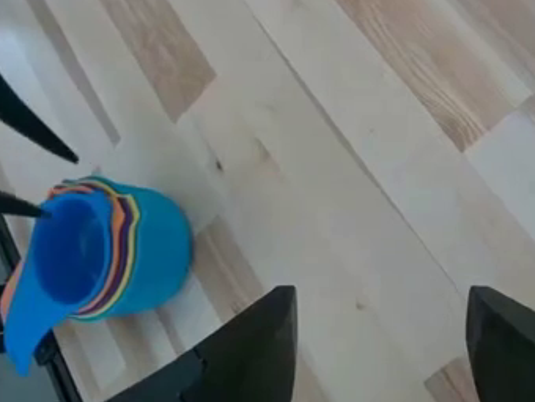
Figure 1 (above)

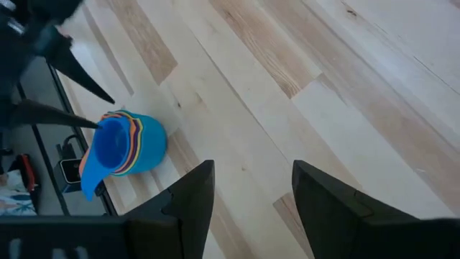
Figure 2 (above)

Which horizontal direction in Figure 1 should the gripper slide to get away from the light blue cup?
Right.
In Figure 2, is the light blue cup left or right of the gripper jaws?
Left.
